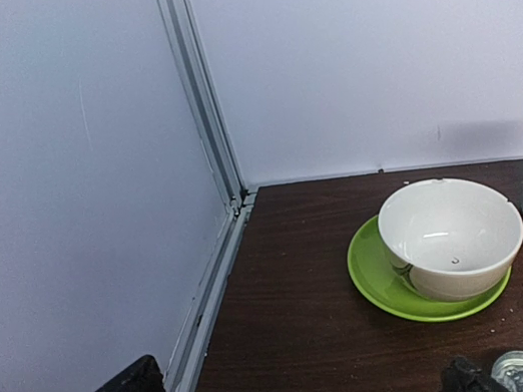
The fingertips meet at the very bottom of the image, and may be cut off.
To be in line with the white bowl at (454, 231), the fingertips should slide 14.1 cm right.
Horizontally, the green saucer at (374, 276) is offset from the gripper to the right.
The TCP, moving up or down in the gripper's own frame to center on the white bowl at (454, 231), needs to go 5.5 cm down.
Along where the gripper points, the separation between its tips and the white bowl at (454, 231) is 19.3 cm.
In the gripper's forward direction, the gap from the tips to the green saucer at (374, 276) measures 17.5 cm.
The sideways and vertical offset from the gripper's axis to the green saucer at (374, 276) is 6.4 cm right and 8.9 cm down.
